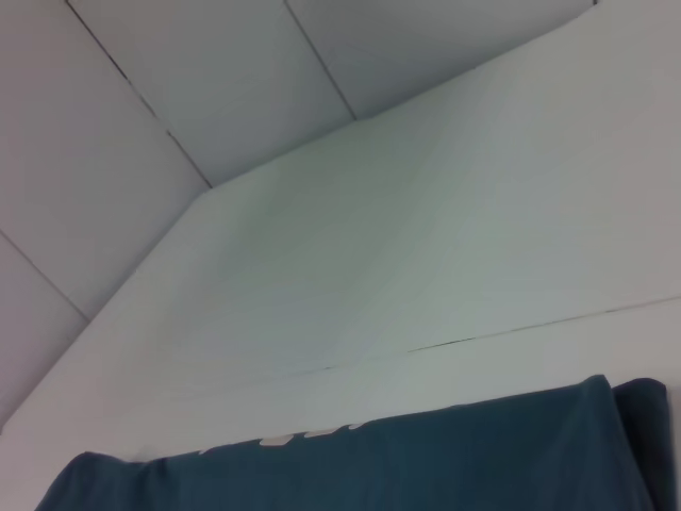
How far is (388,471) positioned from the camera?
40.1 centimetres

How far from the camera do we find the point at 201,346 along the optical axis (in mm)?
716

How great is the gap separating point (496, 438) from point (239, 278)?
49.7cm

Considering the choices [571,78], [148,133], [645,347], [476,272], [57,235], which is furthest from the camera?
[148,133]

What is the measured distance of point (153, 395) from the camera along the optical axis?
68.4 centimetres

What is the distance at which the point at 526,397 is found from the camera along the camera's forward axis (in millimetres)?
386

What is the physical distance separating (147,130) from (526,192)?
0.83 metres

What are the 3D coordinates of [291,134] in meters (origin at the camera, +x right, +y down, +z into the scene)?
(-0.097, -0.217, 1.134)

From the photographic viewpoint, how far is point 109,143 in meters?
1.12

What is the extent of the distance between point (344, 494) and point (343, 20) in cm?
75.3

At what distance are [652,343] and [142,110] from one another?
3.395 feet

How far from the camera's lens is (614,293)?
422mm

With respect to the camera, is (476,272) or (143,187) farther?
(143,187)

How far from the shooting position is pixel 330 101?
1065 millimetres

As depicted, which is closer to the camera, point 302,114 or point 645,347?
point 645,347

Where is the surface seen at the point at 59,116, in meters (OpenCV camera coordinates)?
(-0.465, -0.229, 1.054)

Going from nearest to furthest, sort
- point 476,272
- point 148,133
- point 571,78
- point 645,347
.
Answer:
point 645,347
point 476,272
point 571,78
point 148,133

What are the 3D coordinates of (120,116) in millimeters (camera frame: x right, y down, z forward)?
(-400, -251, 1152)

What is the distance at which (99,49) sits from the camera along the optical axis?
1137mm

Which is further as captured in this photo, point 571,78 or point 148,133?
point 148,133

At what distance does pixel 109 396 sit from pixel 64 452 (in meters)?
0.08

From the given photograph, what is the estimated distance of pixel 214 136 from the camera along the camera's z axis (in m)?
1.19

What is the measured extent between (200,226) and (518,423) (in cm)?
82.6
